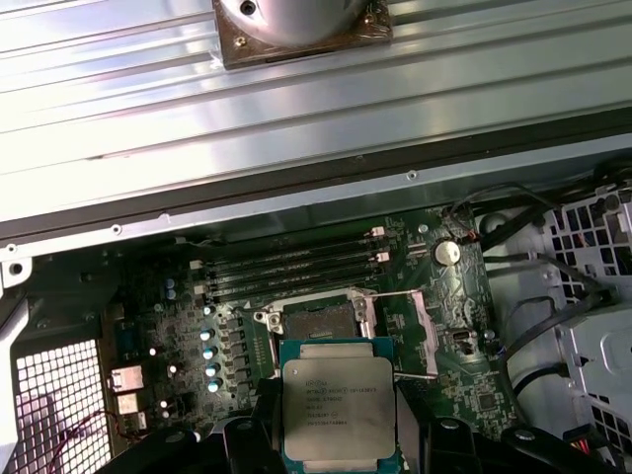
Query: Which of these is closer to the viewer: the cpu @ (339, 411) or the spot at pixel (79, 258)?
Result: The cpu @ (339, 411)
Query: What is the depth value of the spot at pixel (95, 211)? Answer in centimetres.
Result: ~18.1 centimetres
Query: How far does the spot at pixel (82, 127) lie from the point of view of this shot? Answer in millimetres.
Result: ~344 millimetres
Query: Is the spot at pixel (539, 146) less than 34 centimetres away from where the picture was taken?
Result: Yep
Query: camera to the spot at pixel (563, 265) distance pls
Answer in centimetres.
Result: ~30.6 centimetres
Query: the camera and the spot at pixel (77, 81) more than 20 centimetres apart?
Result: Yep
